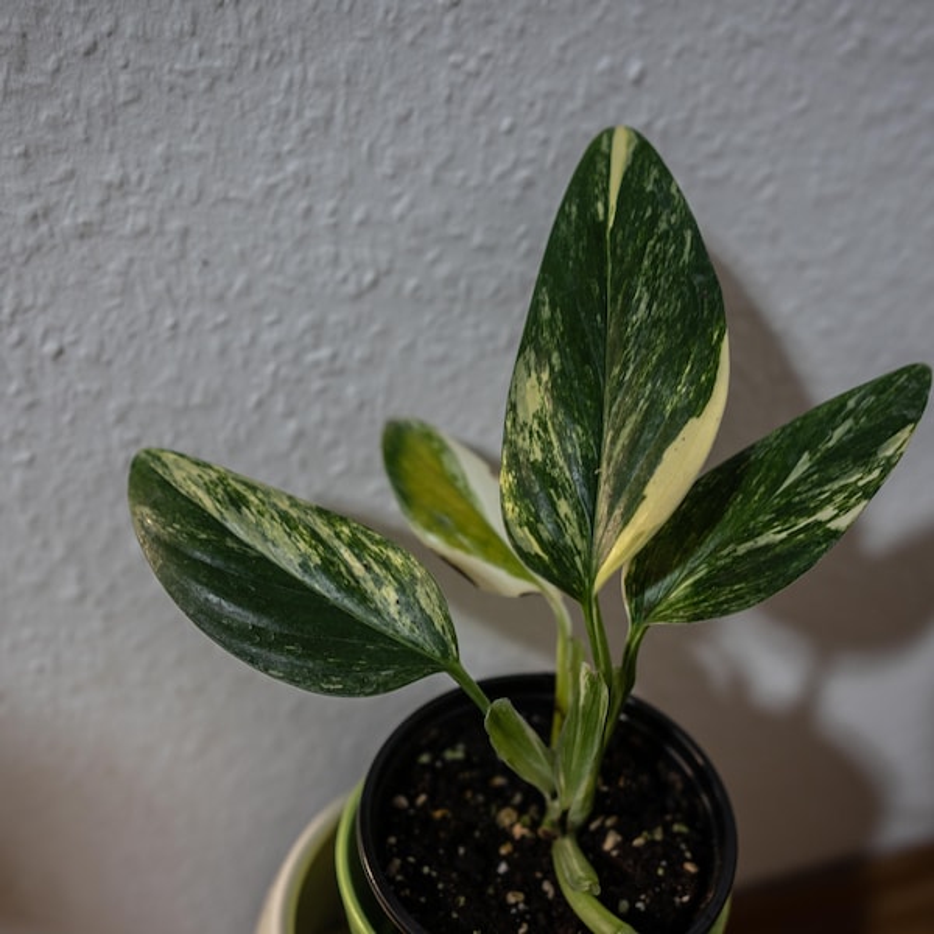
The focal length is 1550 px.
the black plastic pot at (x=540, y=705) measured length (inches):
4.7
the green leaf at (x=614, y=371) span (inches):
5.1
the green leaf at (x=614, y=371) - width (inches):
2.3
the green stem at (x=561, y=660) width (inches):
0.2
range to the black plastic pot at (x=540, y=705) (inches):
20.7
